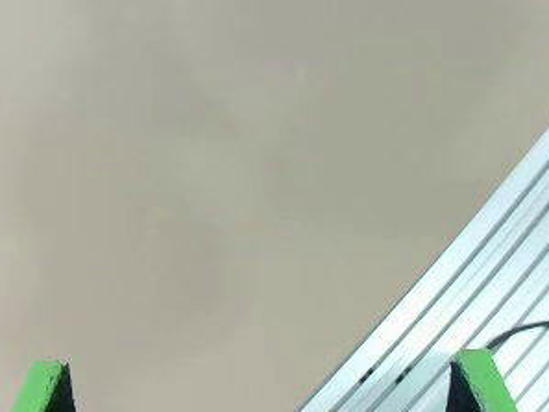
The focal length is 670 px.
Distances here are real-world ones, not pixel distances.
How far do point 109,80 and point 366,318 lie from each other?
31.5 centimetres

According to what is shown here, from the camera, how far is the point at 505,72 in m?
0.573

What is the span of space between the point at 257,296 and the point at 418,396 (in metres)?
0.252

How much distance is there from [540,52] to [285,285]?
31.4 cm

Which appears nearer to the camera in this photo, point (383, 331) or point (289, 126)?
point (289, 126)

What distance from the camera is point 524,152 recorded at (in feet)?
1.873

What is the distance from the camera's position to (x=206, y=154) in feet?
1.929

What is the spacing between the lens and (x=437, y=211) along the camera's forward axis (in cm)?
57.4

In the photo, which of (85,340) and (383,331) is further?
(383,331)

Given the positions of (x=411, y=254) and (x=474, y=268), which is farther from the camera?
(x=474, y=268)

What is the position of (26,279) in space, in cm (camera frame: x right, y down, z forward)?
(-23.0, 7.0, 59.5)

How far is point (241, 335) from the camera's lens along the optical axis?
1.910 ft

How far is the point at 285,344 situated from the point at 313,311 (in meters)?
0.038

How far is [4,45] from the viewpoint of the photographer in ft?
1.976

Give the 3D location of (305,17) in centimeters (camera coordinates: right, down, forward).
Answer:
(2.8, -16.9, 58.5)

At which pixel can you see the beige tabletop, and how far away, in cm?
(283, 69), 58.5 cm

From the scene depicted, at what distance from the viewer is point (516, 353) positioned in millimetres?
702

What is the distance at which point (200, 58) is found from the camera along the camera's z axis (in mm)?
590
